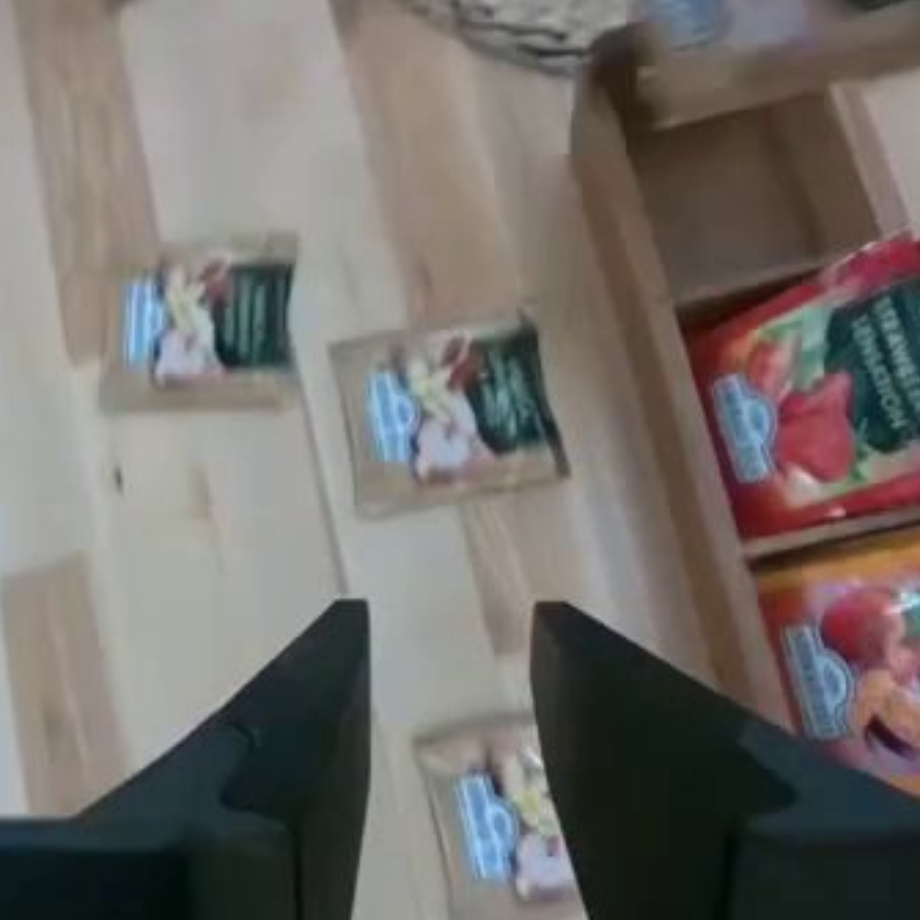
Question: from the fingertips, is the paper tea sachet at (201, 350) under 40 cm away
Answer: yep

